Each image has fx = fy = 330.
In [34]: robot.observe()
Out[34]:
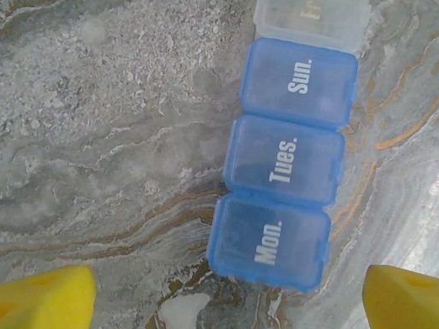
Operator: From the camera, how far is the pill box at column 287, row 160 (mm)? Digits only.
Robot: 114
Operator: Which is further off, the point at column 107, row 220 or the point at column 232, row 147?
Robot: point at column 107, row 220
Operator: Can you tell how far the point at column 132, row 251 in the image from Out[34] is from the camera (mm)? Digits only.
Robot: 137
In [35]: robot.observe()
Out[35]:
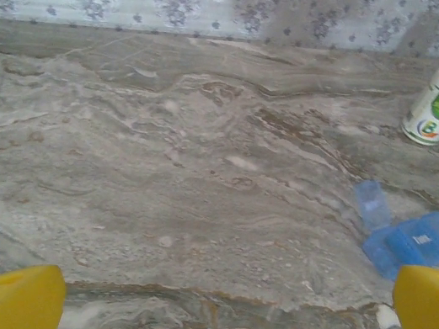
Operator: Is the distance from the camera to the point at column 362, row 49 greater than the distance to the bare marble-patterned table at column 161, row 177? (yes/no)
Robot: yes
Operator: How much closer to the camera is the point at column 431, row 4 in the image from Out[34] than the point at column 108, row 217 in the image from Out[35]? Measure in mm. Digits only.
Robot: 132
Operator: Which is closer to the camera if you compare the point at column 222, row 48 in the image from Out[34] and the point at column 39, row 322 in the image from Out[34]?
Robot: point at column 39, row 322 in the image from Out[34]
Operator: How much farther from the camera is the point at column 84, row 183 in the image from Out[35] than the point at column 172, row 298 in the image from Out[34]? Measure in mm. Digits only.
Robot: 155
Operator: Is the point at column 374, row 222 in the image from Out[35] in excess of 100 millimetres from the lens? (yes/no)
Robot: yes
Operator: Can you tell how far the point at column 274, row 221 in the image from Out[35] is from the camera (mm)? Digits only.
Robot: 291
